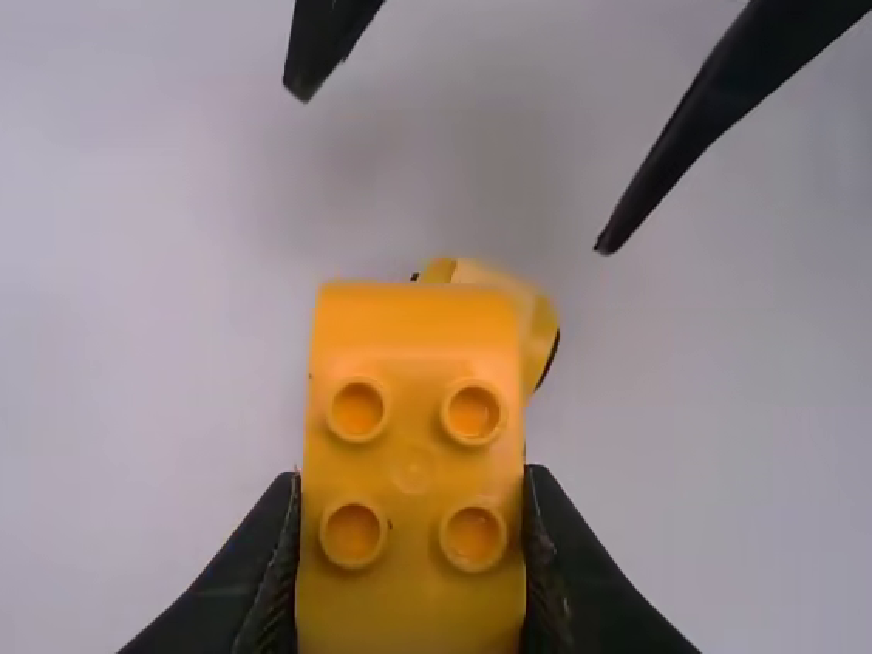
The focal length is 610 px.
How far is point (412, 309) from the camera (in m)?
0.09
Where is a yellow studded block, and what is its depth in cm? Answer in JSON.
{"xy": [413, 565], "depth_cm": 8.2}
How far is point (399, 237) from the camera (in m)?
0.27
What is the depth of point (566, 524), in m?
0.07
